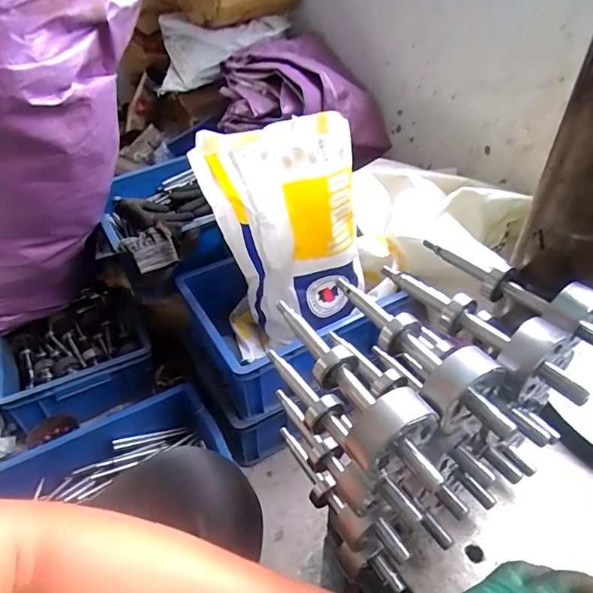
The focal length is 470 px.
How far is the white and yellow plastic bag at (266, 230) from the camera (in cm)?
83.1
